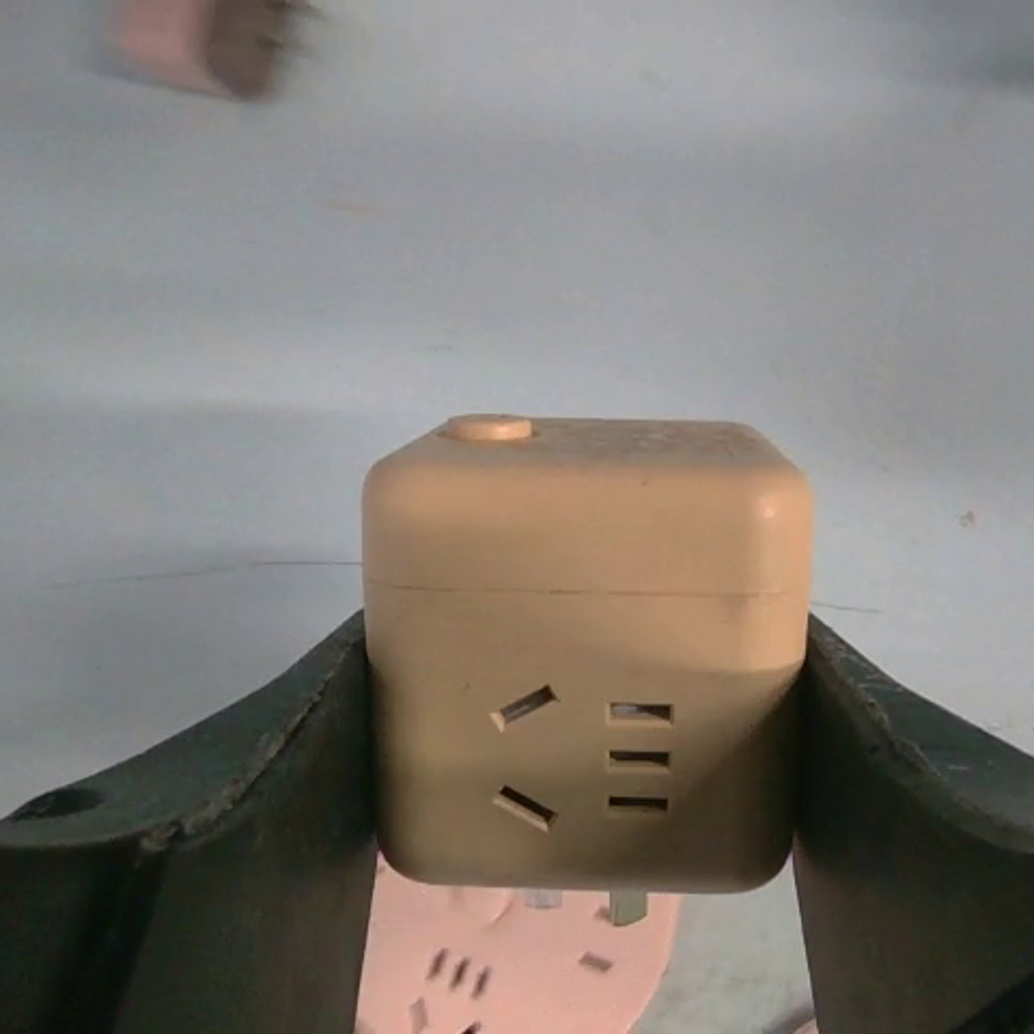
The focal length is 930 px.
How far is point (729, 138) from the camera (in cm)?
27.7
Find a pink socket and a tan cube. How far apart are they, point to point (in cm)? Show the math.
Pink socket: at (490, 959), depth ≈ 24.1 cm
Tan cube: at (591, 543), depth ≈ 11.0 cm
Offset across the image ≈ 11.6 cm
Depth offset = 24.1 − 11.0 = 13.1 cm
Distance = √(offset across the image² + depth offset²) = √(11.6² + 13.1²) = 17.5 cm
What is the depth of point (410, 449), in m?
0.121
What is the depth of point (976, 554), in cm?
25.9
